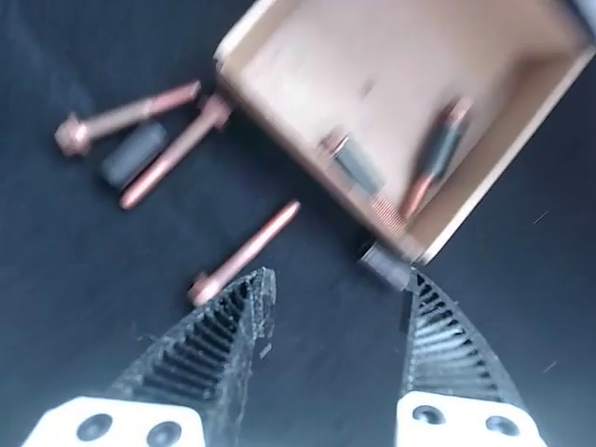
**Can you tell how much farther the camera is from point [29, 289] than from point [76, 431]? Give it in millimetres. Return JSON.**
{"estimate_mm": 156}

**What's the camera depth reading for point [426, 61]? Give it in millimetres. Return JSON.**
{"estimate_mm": 270}

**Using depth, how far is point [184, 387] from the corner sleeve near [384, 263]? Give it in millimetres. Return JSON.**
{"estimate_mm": 184}

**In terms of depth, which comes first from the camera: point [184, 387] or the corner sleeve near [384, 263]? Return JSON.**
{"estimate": "point [184, 387]"}

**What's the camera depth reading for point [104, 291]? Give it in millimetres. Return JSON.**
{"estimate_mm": 234}

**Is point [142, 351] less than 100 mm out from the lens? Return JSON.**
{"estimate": false}

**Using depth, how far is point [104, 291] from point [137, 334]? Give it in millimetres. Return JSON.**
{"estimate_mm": 30}

